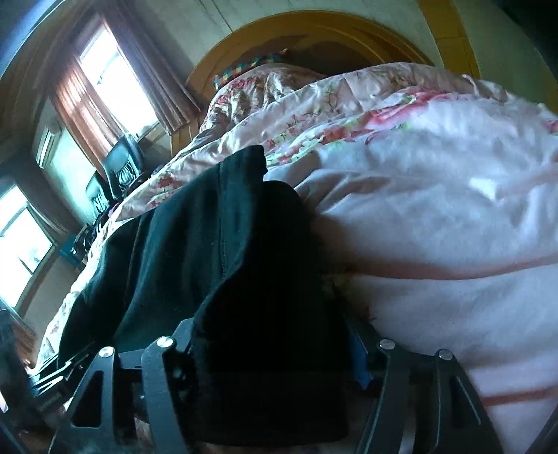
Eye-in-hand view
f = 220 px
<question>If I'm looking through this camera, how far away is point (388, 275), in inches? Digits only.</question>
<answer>3.9</answer>
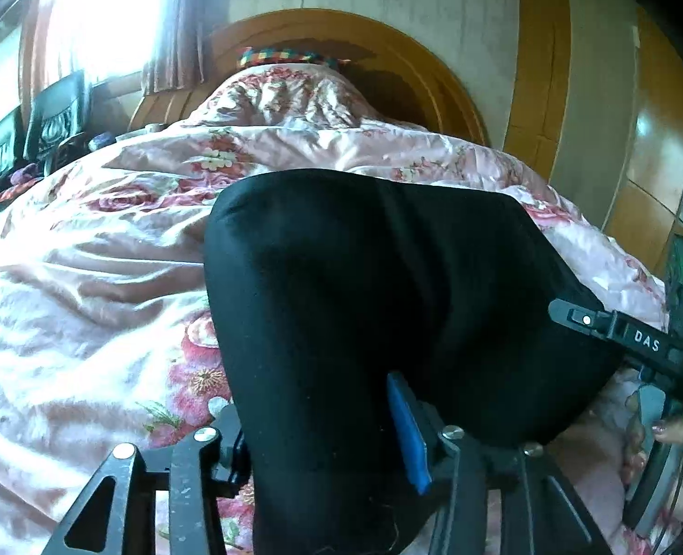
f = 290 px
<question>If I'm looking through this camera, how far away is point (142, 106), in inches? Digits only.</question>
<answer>43.5</answer>
